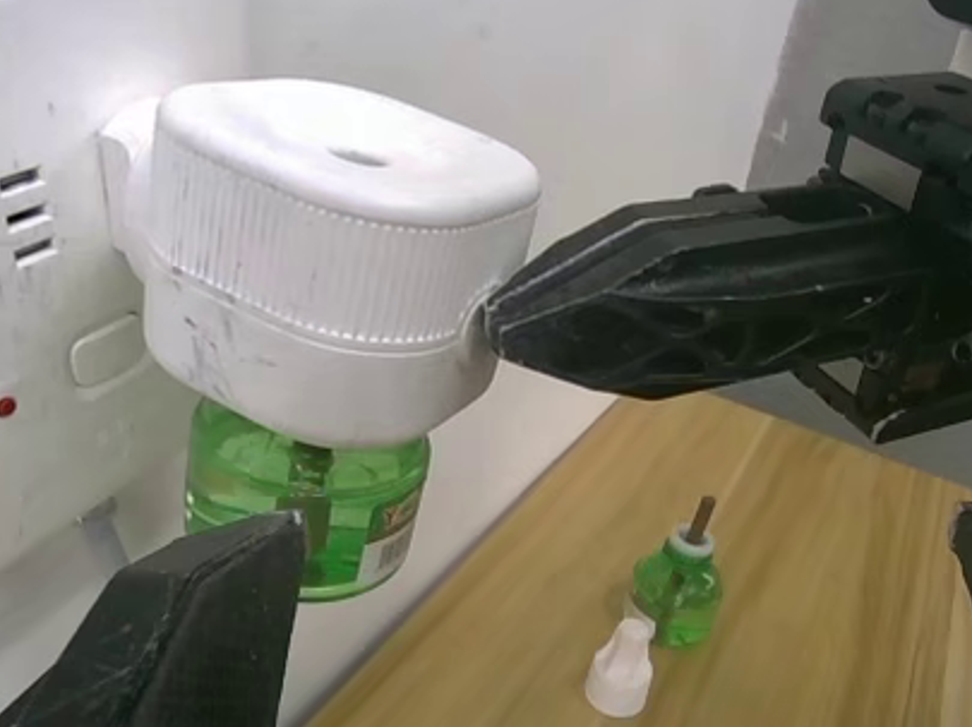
> If a person has spotted the small white rounded plastic heater seen at column 330, row 243, is looking rightward in the picture the right advice for finding the small white cap seen at column 622, row 665? Answer in JSON.
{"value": "yes"}
> Suppose the image were accidentally flipped horizontally. Would the small white rounded plastic heater seen at column 330, row 243 then show up to the right or left of the small white cap seen at column 622, row 665? Answer in JSON.
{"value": "right"}
